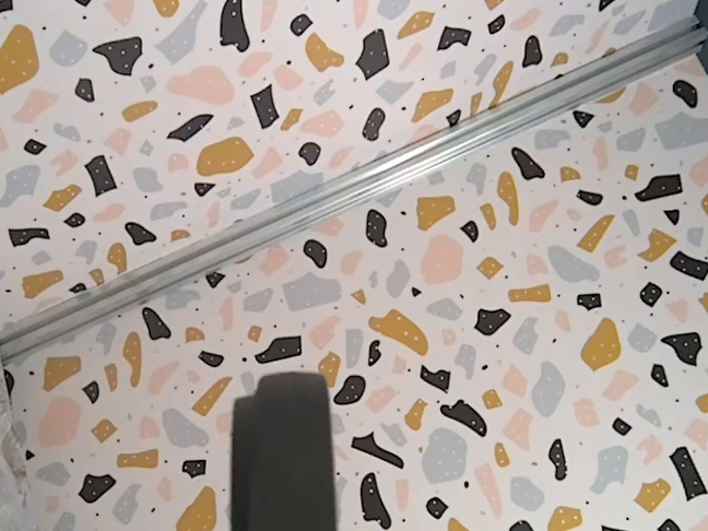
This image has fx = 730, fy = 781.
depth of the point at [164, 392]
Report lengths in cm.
85.5
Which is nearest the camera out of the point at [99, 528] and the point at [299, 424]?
point at [299, 424]
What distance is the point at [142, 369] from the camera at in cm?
86.7
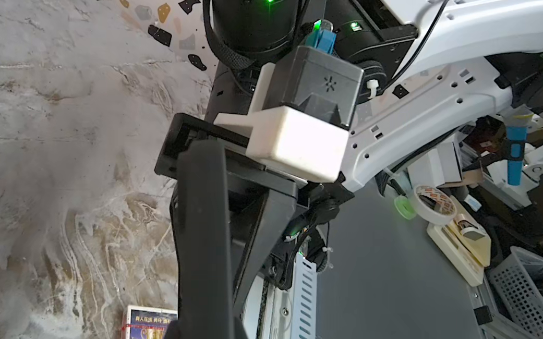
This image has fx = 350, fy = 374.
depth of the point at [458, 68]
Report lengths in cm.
42.9
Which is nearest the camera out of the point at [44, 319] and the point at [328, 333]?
point at [44, 319]
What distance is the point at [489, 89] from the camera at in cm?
41.2
